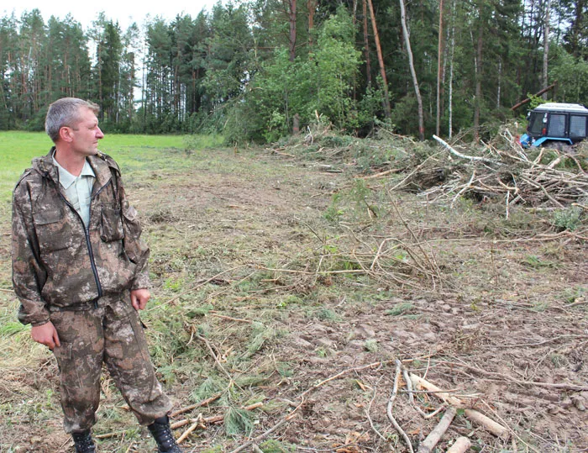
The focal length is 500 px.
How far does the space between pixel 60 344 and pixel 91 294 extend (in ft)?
0.89

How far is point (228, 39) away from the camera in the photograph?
85.0 feet

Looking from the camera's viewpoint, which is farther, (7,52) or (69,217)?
(7,52)

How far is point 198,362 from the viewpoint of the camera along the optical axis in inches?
133

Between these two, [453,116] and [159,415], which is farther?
[453,116]

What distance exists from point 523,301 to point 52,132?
387 centimetres

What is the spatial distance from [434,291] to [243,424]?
2397 mm

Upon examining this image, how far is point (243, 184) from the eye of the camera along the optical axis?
11141 millimetres

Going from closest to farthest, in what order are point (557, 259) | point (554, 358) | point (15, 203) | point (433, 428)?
point (15, 203), point (433, 428), point (554, 358), point (557, 259)

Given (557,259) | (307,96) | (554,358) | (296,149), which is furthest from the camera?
(307,96)

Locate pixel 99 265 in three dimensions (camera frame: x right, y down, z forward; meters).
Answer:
(-0.86, 0.17, 2.20)

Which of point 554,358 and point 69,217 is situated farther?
point 554,358

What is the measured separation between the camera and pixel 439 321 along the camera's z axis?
12.7ft

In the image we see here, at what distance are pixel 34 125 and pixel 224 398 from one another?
50.7 m

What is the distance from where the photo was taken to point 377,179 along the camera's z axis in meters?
11.6

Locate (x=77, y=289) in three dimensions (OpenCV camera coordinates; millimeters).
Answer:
(-930, 271, 2129)

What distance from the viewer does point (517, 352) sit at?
333cm

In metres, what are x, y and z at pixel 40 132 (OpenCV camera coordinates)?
(-22.17, -8.24, 43.38)

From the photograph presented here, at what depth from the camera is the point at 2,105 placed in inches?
1996

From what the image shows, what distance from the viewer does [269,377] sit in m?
3.10

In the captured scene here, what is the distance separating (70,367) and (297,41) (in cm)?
2955

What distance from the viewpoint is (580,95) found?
98.2 ft

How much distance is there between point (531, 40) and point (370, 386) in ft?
140
